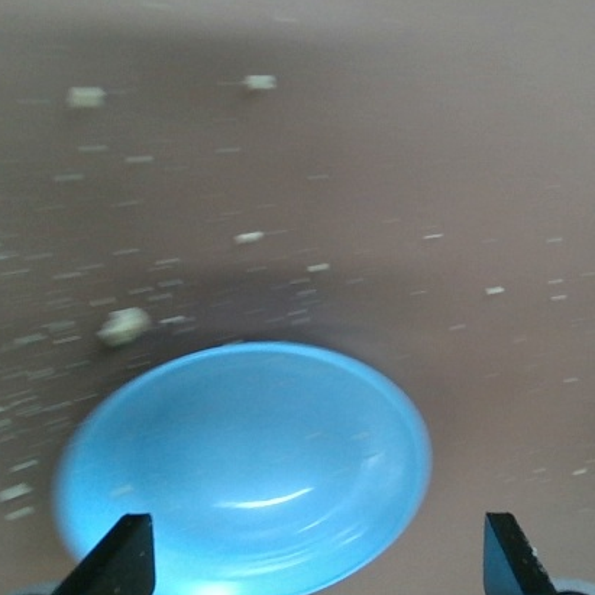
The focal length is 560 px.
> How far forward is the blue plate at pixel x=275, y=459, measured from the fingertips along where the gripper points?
168 millimeters
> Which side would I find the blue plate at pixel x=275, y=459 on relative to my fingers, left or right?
left
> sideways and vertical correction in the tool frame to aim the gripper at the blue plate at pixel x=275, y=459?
38 millimeters to the left, 40 millimeters down
